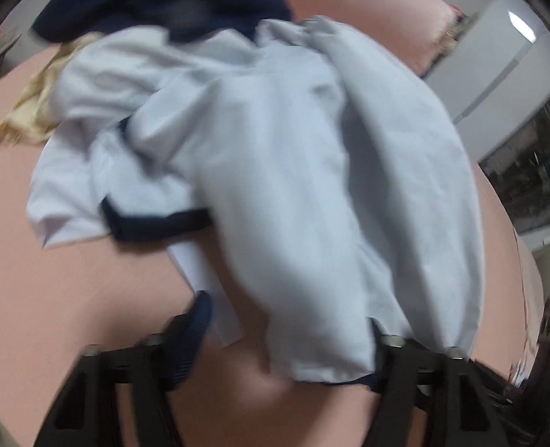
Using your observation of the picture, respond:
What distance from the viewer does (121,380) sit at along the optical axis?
57mm

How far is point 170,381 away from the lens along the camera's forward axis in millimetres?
59

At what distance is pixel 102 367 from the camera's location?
2.13 inches

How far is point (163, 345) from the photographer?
0.233 ft

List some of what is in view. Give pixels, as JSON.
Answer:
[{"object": "white cabinet", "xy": [499, 66]}, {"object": "pink sheet", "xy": [53, 296]}, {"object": "dark navy garment", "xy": [156, 9]}, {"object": "pale yellow cloth", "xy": [29, 106]}, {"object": "white shirt", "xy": [275, 158]}]

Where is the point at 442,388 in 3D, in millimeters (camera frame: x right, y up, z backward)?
(60, -57, -48)

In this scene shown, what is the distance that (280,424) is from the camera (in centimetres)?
13.0

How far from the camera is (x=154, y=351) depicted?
0.220 feet

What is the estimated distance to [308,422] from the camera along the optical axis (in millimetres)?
136

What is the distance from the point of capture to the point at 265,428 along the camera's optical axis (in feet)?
0.408
